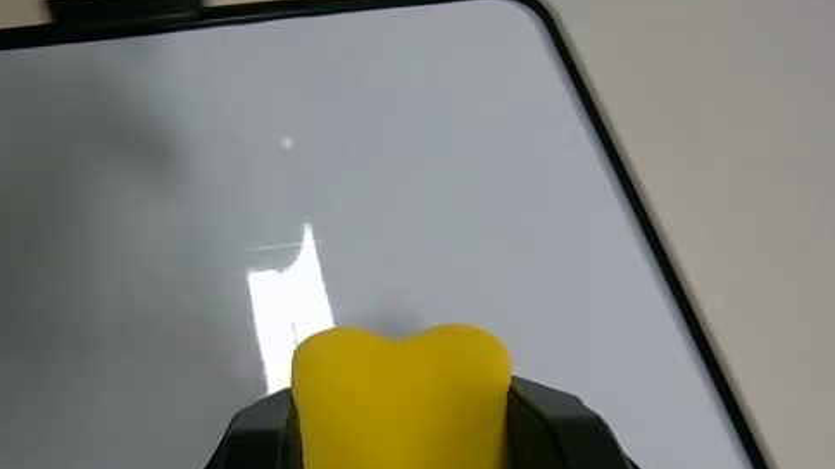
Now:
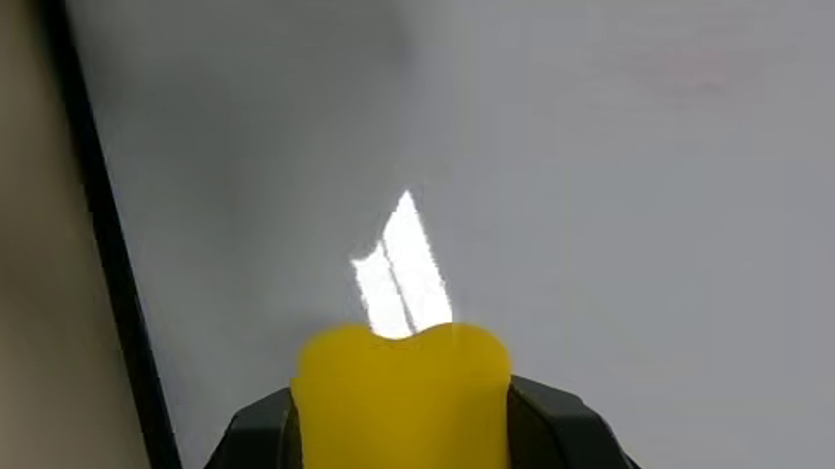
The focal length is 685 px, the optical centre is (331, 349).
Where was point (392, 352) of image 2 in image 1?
moved
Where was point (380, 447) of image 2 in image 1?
moved
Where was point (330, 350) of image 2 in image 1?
moved
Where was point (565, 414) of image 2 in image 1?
on the gripper
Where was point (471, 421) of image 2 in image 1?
moved
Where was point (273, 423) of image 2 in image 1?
on the gripper
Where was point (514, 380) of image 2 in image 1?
on the gripper
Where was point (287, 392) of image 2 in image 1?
on the gripper
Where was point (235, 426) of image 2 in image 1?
on the gripper
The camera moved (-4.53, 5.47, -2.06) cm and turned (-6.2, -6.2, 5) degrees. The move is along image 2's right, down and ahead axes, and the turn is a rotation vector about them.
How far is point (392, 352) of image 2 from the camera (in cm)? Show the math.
Match in image 1: it moved, so can't triangulate
Estimated depth ≈ 9.3 cm
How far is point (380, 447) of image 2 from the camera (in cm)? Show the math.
Match in image 1: it moved, so can't triangulate
Estimated depth ≈ 8.8 cm
